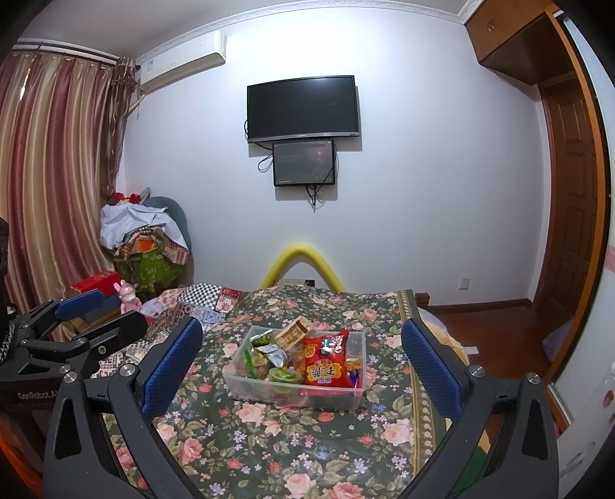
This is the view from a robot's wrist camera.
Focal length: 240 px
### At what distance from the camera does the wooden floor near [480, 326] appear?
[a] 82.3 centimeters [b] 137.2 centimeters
[b]

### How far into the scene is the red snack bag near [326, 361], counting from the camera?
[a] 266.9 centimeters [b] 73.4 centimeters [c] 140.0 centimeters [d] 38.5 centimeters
[d]

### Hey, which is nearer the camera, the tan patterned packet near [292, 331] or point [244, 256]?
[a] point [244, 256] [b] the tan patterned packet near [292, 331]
[b]

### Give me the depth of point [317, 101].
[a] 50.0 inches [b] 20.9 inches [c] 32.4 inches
[a]

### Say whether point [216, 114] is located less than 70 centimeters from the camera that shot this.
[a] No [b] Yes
[a]

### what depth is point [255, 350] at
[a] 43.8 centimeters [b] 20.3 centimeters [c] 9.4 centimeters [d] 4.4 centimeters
[a]

